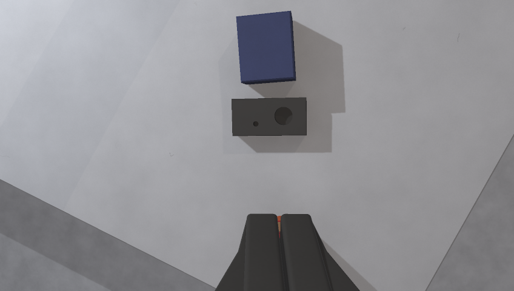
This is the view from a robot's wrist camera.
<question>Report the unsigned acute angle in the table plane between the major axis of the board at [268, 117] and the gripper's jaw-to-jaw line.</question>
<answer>About 2°</answer>
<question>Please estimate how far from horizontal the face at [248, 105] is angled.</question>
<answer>About 0°</answer>
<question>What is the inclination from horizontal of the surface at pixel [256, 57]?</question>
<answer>About 0°</answer>
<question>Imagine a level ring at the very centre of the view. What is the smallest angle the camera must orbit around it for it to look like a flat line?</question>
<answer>About 80°</answer>
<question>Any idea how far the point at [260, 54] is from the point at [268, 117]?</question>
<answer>About 5cm</answer>
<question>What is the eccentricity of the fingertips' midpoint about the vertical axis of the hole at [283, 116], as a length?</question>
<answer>About 4cm</answer>
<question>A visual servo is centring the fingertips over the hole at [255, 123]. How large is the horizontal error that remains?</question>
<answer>About 4cm</answer>
